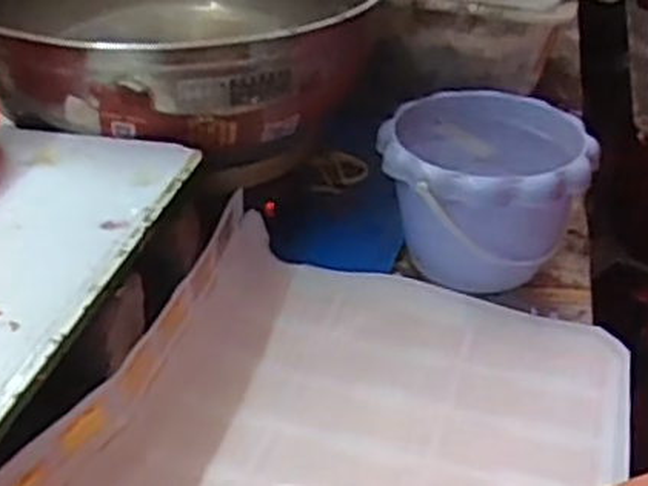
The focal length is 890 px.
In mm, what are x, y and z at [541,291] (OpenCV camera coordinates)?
(173, 39, 704)

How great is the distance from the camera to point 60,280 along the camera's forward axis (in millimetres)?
466

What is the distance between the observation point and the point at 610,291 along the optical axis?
1453 mm

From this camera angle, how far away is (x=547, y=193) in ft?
2.038

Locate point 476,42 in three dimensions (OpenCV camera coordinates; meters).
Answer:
(0.164, -0.216, 0.951)

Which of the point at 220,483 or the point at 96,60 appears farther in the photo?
the point at 96,60

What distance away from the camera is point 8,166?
567 millimetres

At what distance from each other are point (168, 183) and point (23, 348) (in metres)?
0.157

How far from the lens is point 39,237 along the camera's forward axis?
494 millimetres

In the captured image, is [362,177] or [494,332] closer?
[494,332]

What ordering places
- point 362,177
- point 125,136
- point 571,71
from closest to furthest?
point 125,136
point 362,177
point 571,71

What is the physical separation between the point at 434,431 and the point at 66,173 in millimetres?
284

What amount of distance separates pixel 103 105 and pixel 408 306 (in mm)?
265

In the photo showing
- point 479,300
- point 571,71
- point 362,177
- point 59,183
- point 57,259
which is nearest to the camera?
point 57,259

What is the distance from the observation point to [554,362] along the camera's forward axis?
624 mm

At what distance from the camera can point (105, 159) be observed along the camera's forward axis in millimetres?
577

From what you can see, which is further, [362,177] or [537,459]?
[362,177]

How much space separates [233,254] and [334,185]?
0.220m

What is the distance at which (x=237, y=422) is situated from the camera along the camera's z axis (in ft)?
1.819

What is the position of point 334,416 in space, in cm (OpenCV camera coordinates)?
(0.7, 11.1, 57.0)

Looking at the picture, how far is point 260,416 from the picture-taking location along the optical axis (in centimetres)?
56.0

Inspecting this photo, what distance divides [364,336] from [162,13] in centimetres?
42.3

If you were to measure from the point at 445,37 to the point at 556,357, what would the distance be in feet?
1.512
